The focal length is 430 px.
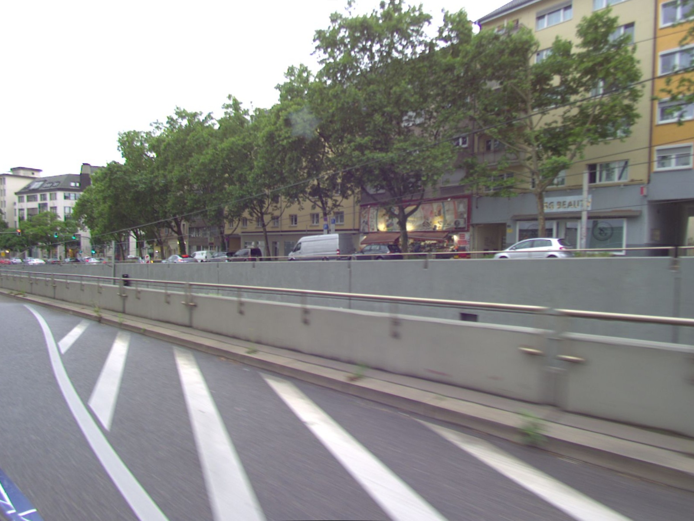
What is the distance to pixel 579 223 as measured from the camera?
29513 millimetres

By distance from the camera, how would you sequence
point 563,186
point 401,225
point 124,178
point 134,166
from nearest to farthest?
point 563,186
point 401,225
point 124,178
point 134,166

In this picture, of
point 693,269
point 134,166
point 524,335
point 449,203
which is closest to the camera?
point 693,269

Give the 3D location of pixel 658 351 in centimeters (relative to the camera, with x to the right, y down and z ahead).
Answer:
(719, 204, 1021)

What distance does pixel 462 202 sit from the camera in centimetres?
3551

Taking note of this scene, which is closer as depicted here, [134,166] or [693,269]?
[693,269]

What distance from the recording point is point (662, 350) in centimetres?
1019

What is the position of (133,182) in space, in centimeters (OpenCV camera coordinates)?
(-2624, -937, 5250)

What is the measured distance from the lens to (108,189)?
2109 inches

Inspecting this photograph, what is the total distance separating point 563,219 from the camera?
102 feet

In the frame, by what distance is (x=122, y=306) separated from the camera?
10.7 metres

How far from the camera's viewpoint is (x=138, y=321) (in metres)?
9.27

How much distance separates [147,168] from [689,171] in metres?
57.9

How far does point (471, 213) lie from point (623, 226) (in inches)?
419

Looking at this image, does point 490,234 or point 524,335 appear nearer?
point 524,335

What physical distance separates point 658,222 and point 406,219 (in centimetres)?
1664

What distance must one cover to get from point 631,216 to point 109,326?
2948 cm

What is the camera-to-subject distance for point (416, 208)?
1331 inches

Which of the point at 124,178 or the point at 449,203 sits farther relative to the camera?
the point at 124,178

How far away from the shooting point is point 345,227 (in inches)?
1787

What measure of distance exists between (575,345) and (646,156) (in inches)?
840

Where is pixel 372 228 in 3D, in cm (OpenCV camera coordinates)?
(254, -306, 4259)

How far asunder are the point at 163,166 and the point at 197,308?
47.5 metres
